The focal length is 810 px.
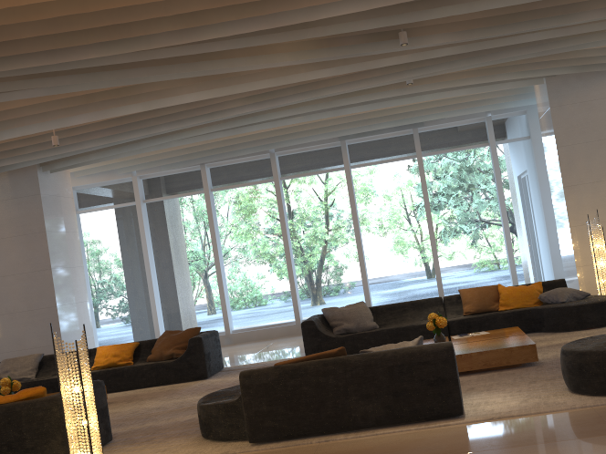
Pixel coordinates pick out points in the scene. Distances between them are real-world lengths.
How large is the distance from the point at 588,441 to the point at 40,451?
4.18m

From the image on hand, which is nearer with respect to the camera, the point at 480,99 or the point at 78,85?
the point at 78,85

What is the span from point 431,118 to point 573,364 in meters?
8.80

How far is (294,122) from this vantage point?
41.5ft

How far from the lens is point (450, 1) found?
7.76m

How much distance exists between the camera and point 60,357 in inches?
235

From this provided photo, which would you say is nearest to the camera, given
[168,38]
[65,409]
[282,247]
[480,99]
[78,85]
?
[65,409]

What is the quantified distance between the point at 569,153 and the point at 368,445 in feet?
26.2

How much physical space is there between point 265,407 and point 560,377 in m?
2.62

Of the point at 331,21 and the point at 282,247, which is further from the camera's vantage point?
the point at 282,247

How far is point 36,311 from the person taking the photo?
13581 mm

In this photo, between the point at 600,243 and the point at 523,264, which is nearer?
the point at 600,243

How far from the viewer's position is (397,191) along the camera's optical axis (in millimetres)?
15341

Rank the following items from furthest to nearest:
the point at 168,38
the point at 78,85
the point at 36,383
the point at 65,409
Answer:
1. the point at 36,383
2. the point at 78,85
3. the point at 168,38
4. the point at 65,409

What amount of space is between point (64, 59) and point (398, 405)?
435 cm

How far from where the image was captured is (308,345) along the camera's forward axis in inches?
414

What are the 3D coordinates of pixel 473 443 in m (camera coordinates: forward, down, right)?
(5.27, 1.43, 1.12)

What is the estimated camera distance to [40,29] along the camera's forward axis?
7224mm

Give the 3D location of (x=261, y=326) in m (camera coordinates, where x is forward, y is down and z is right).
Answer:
(15.63, 1.92, -0.79)

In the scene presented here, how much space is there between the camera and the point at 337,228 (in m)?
15.5

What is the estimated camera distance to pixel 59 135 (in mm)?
11968

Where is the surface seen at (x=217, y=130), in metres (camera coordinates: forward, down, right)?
(12.27, -1.45, -1.28)

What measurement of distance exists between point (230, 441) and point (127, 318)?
10.0 meters
